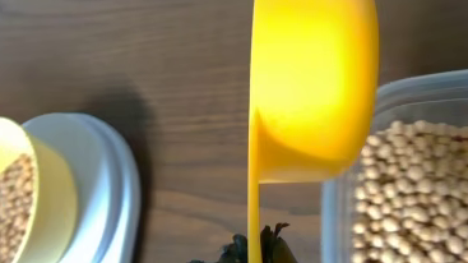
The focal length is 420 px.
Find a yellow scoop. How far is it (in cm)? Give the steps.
Position in the image: (314, 55)
Endpoints: (249, 124), (367, 130)
Size in pixels = sqrt((367 - 249)**2 + (130 - 124)**2) = 118 px
Actual size ~ 3.0 cm
Distance = focal length * actual size / size in pixels = 420 * 3.0 / 118 = 10.7 cm
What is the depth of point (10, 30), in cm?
44.7
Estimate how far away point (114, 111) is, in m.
0.347
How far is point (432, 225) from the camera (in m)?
0.182
